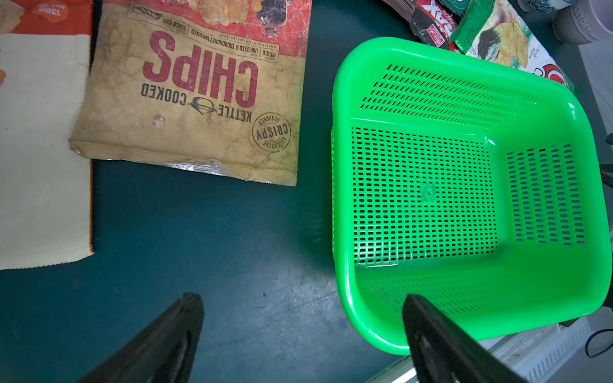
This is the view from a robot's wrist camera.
Sorting the image centre and the empty green basket at pixel <425, 192> by x descending, which comes first, the object or the centre?
(A) the object
(B) the centre
Answer: (A)
Is it false that the tan CHIPS bag at pixel <198, 90> sits left of the photo's centre?
(A) no
(B) yes
Answer: (A)
